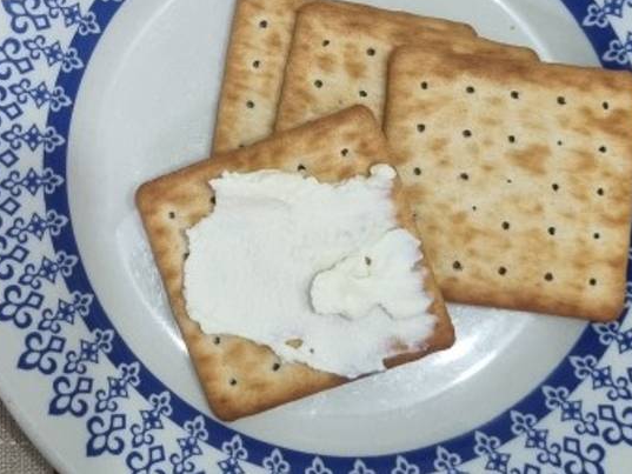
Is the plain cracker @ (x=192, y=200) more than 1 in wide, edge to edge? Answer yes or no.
yes
